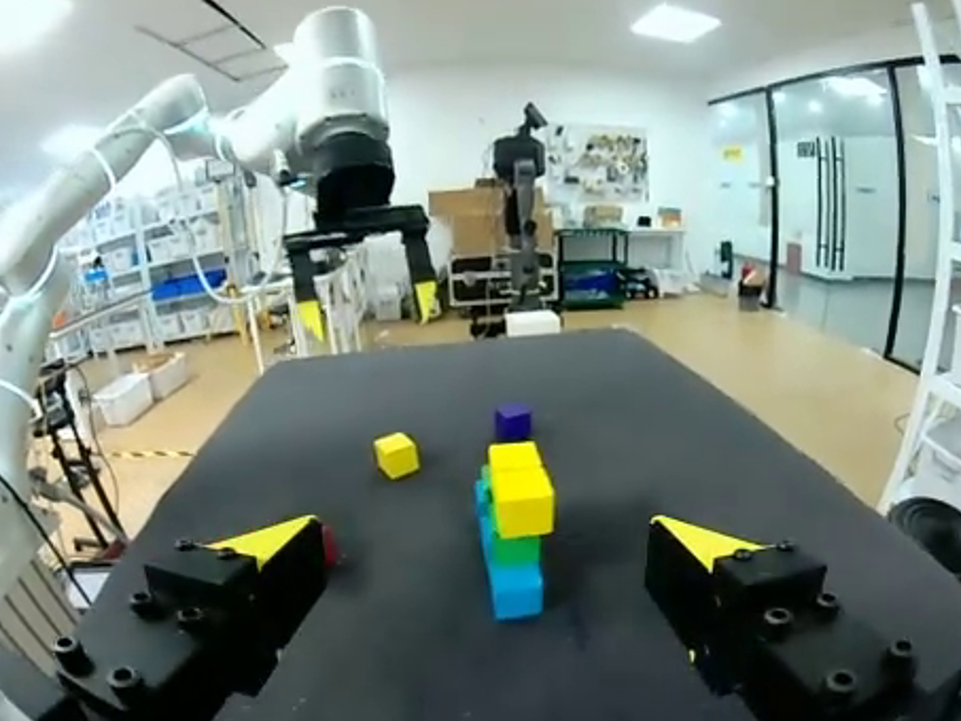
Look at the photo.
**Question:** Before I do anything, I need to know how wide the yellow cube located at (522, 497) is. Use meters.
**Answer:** The yellow cube located at (522, 497): about 0.032 m.

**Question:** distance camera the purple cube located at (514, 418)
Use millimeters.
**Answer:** 468 mm or so.

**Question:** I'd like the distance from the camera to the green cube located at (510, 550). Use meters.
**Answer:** Close to 0.258 m.

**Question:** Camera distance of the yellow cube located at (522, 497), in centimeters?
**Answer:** 24.0 cm from the camera.

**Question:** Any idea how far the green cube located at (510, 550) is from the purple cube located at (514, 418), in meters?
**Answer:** approx 0.218 m

